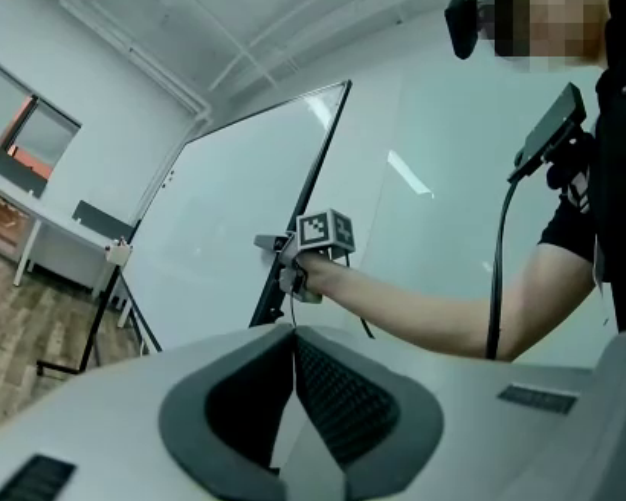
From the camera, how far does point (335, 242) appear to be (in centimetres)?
36.4

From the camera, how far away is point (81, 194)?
177.8 cm

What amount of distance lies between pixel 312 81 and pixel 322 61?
1.164 feet

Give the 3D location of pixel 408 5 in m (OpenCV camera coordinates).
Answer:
(0.874, -2.021, 1.230)

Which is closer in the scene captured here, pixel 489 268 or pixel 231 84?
pixel 489 268

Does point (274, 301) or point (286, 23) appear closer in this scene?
point (274, 301)

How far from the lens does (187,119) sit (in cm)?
249.9

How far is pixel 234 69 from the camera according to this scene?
7.606 feet

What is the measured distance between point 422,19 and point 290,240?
2.207m

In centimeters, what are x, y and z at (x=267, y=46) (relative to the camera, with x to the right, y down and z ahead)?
(-47.5, -223.2, 191.4)

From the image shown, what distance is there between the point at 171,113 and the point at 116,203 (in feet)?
4.443

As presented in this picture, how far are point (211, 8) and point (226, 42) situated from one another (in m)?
0.467

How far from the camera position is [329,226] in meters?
0.369

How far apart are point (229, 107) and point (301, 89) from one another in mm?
1611

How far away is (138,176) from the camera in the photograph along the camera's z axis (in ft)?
7.212

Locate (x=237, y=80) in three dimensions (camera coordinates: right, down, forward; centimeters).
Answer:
(-99.1, -223.0, 243.6)

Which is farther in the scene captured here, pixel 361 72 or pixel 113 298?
pixel 113 298

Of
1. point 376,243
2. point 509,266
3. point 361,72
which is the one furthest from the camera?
point 361,72

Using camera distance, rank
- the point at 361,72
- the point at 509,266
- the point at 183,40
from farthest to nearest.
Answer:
the point at 183,40
the point at 361,72
the point at 509,266

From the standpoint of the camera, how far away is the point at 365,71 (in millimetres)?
1349

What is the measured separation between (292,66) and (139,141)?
6.743 ft

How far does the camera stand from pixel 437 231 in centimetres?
58.8

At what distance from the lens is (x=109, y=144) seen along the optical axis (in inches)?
74.21
